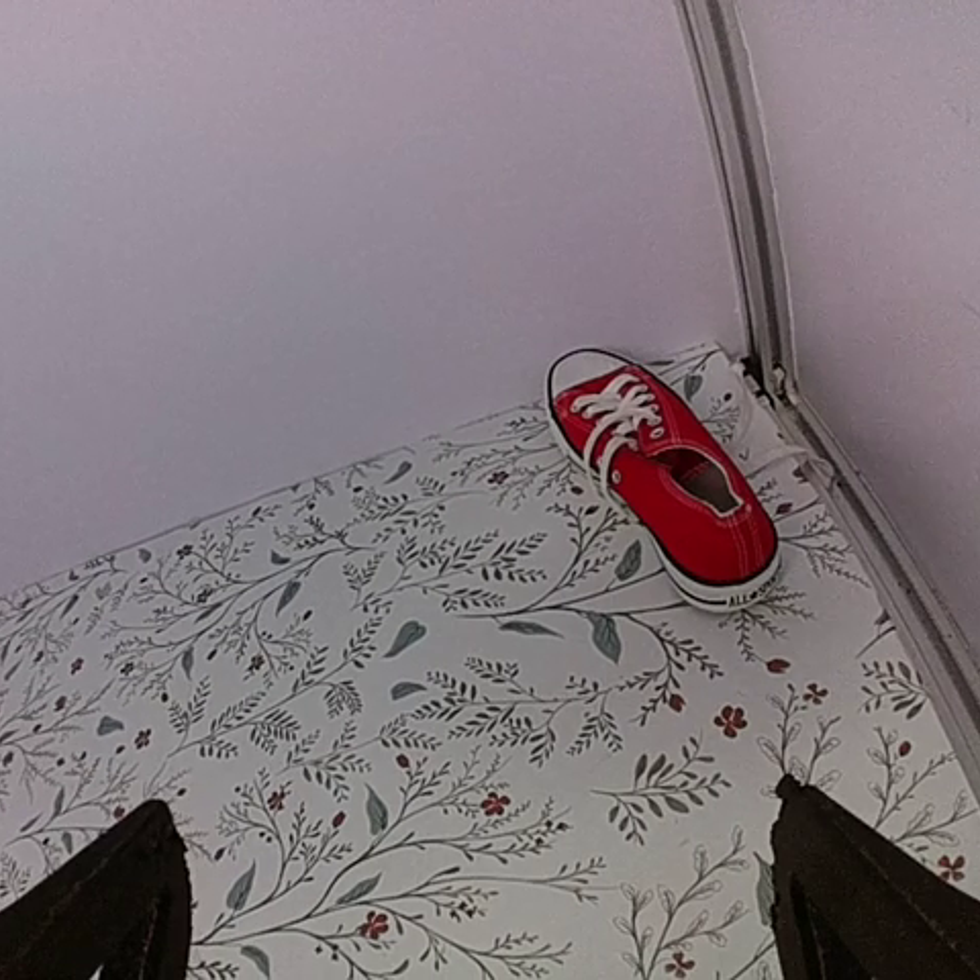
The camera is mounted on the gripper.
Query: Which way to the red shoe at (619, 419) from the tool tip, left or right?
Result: Right.
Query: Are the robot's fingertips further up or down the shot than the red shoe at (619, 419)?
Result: Down.
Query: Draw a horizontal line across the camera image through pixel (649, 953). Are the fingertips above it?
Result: Yes.
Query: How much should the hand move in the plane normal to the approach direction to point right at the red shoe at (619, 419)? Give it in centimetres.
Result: Right: 9.4 cm / down: 5.8 cm.
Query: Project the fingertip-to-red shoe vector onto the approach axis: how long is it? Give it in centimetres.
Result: 34.5 cm.
